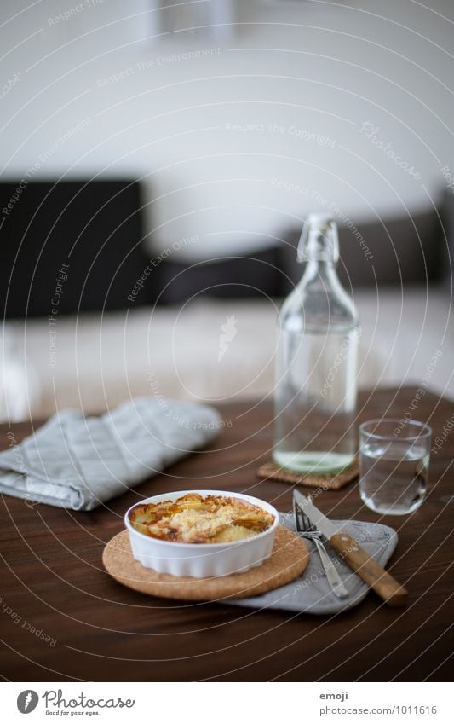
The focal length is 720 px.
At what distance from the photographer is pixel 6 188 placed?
2232 millimetres

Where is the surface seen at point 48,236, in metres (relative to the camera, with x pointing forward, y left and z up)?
(2.16, 0.54, 0.38)

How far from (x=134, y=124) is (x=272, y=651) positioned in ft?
6.81

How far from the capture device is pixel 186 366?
1.57 meters

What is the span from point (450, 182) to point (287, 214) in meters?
0.58

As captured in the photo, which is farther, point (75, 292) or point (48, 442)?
point (75, 292)

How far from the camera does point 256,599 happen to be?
478 mm

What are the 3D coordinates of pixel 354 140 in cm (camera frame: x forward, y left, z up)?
(254, -45, 78)

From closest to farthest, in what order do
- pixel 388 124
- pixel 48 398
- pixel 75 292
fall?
pixel 48 398, pixel 75 292, pixel 388 124

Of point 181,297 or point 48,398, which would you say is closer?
point 48,398

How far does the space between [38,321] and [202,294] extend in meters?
0.52

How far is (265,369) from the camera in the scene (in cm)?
159

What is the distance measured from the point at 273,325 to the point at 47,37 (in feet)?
3.61

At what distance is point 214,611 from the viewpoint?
47cm

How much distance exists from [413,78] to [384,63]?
0.42 ft

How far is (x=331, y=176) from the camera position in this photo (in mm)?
2553

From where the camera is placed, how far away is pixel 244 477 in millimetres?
731

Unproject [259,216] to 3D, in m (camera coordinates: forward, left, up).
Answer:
(2.48, -0.11, 0.50)

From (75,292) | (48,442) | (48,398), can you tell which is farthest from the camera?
(75,292)

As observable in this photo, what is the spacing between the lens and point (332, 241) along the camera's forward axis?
723 mm

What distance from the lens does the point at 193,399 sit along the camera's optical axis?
1.52m

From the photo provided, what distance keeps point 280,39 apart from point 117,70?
1.72 ft

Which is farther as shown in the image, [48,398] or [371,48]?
[371,48]
